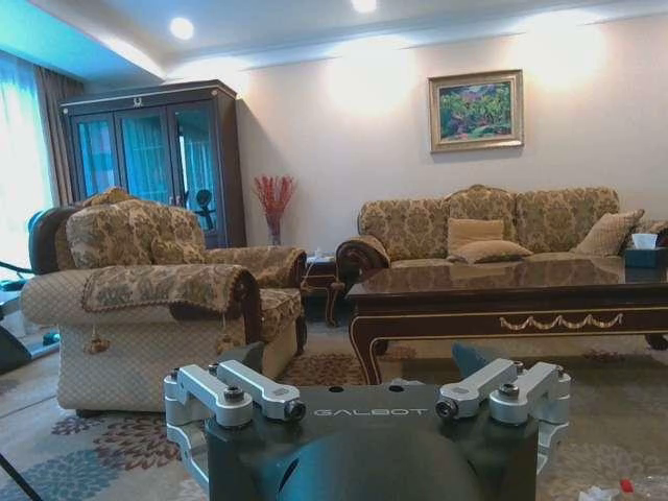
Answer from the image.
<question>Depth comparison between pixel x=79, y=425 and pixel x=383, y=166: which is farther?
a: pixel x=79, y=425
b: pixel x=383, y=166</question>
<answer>b</answer>
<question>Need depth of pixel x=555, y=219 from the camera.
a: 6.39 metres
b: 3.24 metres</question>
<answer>b</answer>
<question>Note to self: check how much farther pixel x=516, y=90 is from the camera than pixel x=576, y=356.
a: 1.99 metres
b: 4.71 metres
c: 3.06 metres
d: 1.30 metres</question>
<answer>d</answer>
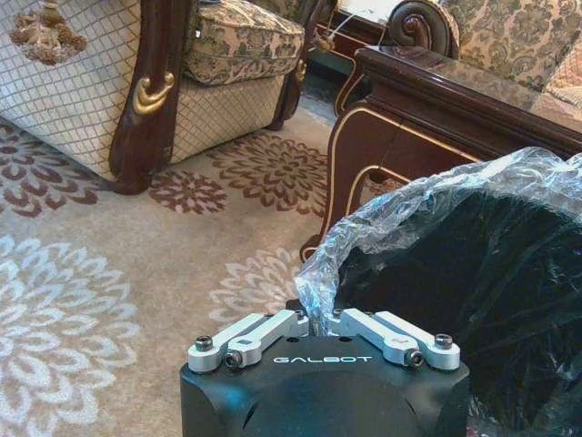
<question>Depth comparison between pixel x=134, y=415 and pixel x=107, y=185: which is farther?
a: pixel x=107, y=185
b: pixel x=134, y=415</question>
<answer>a</answer>
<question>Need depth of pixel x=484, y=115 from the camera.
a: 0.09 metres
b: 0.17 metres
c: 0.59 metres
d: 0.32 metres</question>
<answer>c</answer>
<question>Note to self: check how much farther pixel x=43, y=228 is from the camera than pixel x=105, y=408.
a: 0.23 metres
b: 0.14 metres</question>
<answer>a</answer>
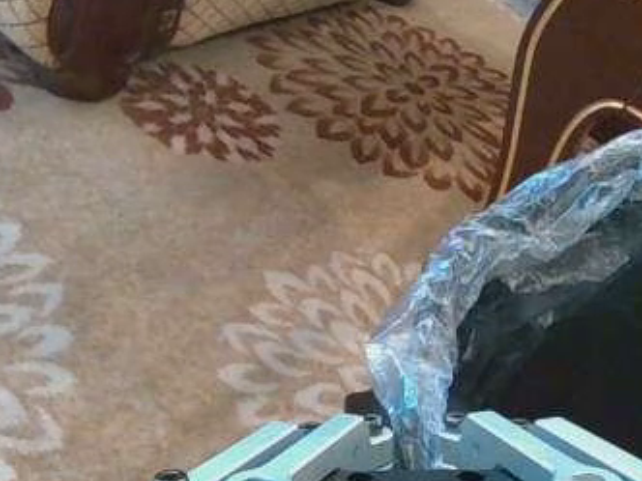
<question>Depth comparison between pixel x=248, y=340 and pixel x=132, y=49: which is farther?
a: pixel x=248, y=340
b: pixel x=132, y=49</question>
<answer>b</answer>
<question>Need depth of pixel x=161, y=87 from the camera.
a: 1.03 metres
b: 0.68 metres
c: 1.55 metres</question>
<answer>a</answer>
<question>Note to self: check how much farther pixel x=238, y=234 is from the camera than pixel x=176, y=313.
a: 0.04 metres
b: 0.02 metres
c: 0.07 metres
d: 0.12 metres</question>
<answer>d</answer>
